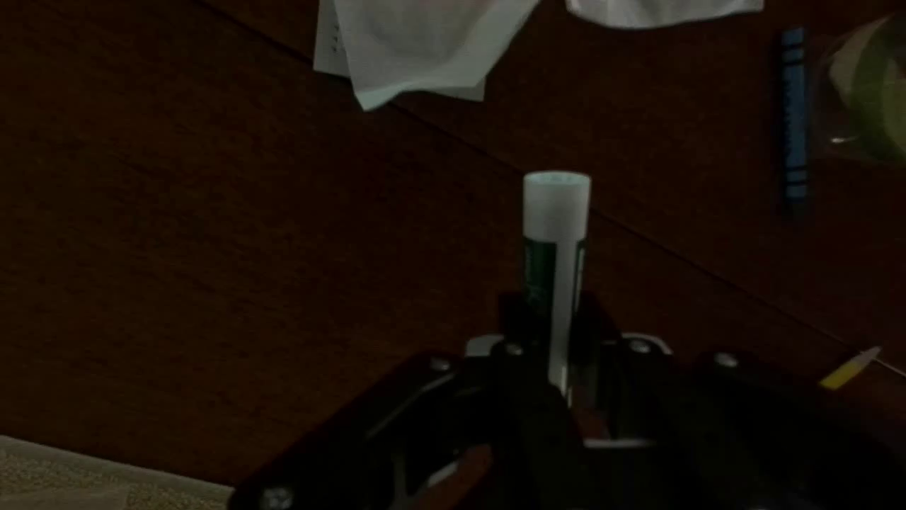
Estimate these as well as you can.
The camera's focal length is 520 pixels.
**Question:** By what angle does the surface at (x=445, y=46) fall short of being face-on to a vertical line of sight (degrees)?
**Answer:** 17°

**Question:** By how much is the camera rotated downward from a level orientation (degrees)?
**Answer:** 74°

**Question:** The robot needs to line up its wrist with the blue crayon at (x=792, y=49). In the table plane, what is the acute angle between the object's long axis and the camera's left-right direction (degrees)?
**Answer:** 79°

